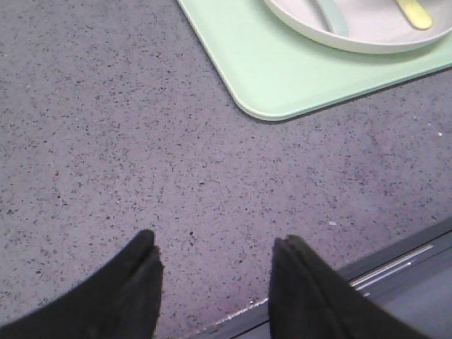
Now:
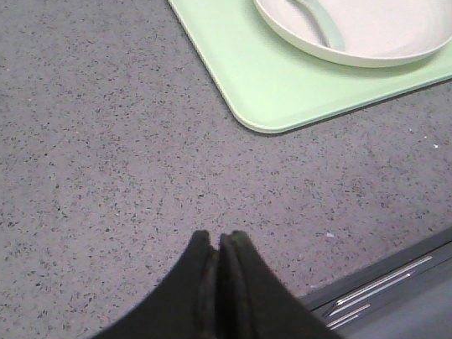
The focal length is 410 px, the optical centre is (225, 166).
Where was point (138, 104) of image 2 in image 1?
[138, 91]
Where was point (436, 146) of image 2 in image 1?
[440, 134]
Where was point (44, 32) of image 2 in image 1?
[42, 17]
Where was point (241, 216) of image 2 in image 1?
[242, 204]
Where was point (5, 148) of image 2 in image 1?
[4, 135]
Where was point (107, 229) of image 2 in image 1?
[108, 217]
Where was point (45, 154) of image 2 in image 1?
[44, 141]
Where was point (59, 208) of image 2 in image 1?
[58, 196]
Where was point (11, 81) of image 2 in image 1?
[9, 67]
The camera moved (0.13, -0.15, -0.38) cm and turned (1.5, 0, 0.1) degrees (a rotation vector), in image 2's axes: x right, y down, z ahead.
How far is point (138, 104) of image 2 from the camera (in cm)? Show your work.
Same point in image 1: (138, 91)
Lens distortion: small
Corrected for the turn = (138, 91) rotated by (-1.5, 0, -0.1) degrees = (138, 102)
Shift in y = 102 - 104 = -2 px, too small to triangulate
Depth by eye ~ 36.3 cm
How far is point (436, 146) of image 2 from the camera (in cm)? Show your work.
Same point in image 1: (440, 134)
Lens distortion: small
Corrected for the turn = (440, 134) rotated by (-1.5, 0, -0.1) degrees = (440, 144)
Shift in x = 440 - 436 = 4 px, too small to triangulate
Depth by eye ~ 35.9 cm
